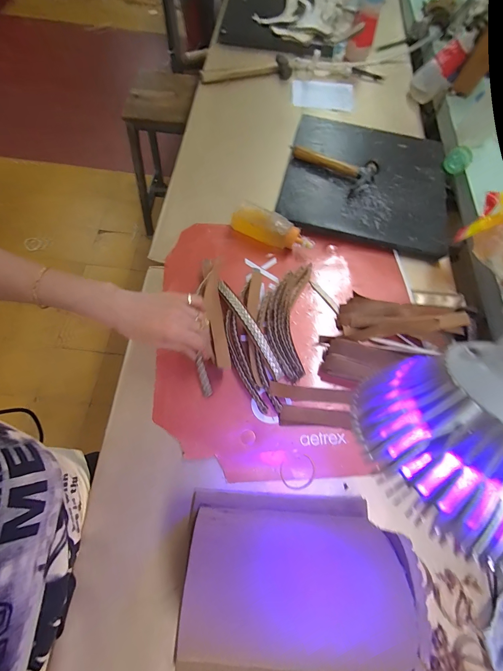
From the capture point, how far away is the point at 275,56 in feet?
2.41

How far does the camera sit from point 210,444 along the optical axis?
38.2 centimetres

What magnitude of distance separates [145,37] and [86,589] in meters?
2.91

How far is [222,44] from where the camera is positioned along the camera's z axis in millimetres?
746

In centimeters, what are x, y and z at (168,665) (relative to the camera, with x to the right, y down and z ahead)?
(-8.4, 33.5, 30.0)

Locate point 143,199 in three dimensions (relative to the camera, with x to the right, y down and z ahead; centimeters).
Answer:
(-47.6, -59.8, 130.3)

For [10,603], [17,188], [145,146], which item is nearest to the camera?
[10,603]

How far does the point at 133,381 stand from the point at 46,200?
159.5cm

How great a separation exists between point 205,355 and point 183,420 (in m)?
0.09

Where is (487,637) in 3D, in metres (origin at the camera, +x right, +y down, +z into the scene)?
(0.251, 0.322, 0.316)

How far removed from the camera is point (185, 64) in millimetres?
1788

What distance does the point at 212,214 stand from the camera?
552mm

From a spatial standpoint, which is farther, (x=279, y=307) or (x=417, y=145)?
(x=417, y=145)

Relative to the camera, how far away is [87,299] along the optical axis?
13.22 inches

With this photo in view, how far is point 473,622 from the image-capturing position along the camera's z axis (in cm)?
32.6

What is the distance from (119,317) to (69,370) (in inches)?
37.05

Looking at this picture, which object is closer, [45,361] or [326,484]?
[326,484]

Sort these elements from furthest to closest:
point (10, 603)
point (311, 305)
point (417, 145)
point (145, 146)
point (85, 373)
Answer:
1. point (145, 146)
2. point (85, 373)
3. point (417, 145)
4. point (311, 305)
5. point (10, 603)

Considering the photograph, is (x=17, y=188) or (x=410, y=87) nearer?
(x=410, y=87)

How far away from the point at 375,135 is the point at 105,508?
81.6 cm

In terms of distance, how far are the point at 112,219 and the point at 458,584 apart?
63.72 inches

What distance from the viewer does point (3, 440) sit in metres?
0.21

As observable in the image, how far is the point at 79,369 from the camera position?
3.679ft
